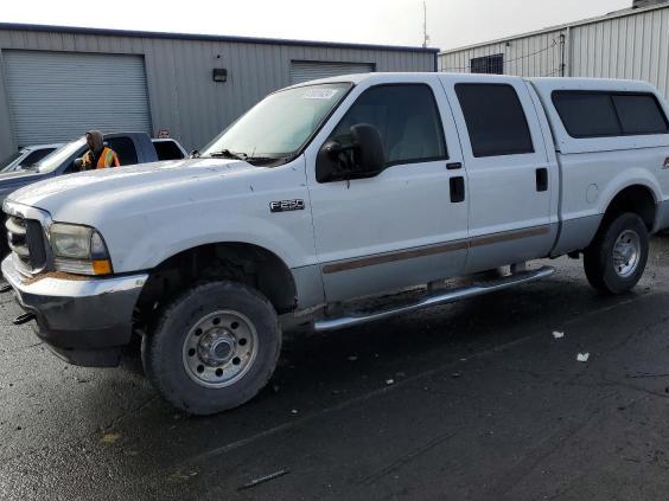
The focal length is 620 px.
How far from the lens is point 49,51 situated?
1524 centimetres

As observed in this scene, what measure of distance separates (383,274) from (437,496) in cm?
188

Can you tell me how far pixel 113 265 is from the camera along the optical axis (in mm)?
3438

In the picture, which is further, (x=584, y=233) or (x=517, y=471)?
(x=584, y=233)

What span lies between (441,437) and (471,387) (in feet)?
2.51

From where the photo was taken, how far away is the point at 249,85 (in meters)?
17.8

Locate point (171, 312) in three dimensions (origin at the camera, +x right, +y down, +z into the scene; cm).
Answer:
(-97, 37, 366)

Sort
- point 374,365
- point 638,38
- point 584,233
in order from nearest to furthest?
point 374,365, point 584,233, point 638,38

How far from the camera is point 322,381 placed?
4420 millimetres

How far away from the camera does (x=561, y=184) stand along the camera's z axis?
5475mm

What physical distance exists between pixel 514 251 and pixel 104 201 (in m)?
3.38

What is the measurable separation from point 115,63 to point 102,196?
14.0m

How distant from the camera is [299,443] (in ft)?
11.6

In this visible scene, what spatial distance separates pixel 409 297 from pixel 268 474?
2011 mm

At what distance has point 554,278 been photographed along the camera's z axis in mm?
7284

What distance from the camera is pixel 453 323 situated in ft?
18.6

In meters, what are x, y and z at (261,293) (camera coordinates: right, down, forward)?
(-0.48, 0.28, 4.09)

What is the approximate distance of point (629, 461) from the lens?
3178mm

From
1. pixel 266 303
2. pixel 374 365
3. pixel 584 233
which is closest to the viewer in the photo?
pixel 266 303

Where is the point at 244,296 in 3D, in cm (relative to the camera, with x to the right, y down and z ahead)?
(-56, 29, 387)

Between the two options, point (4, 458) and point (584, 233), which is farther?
point (584, 233)

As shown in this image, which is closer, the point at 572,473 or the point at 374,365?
the point at 572,473

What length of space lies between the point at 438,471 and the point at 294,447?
823 millimetres
